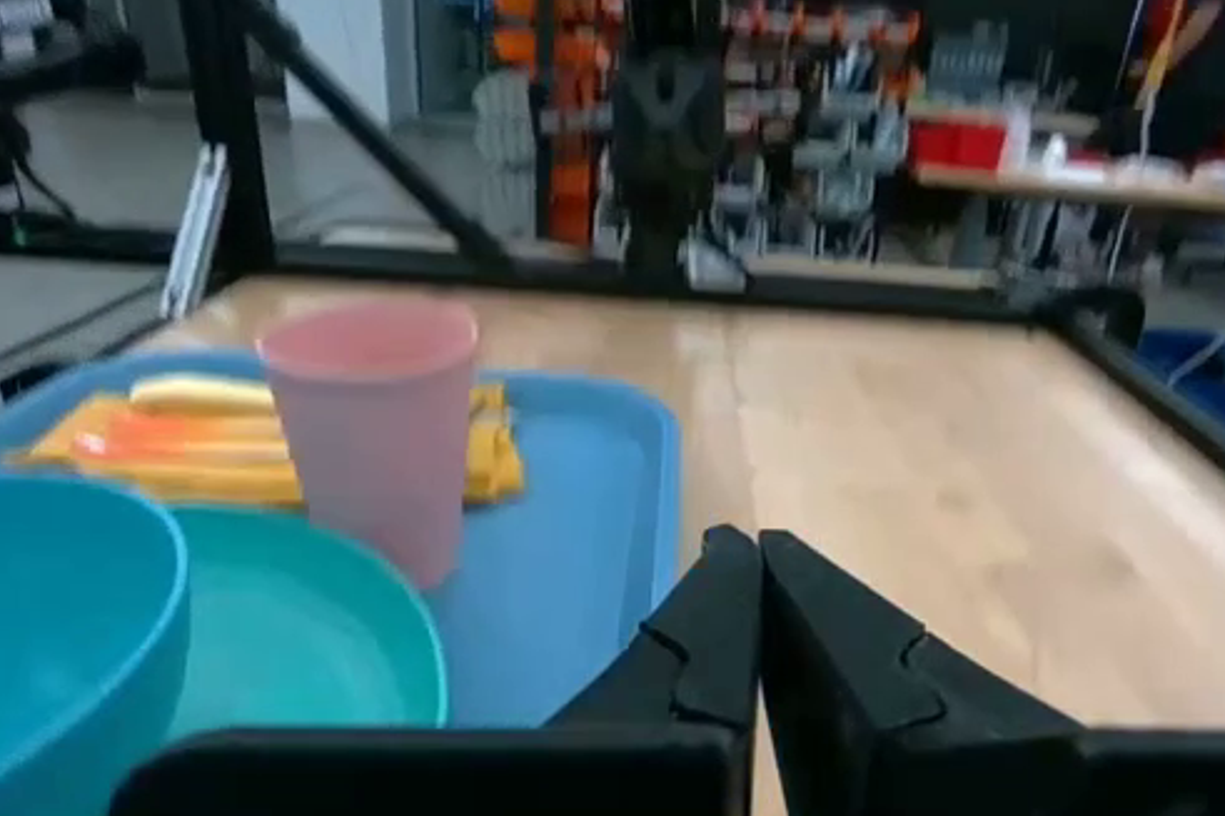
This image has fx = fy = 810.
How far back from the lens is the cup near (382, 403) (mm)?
300 mm

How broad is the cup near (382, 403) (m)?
0.067 m

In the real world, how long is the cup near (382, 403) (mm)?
106 mm

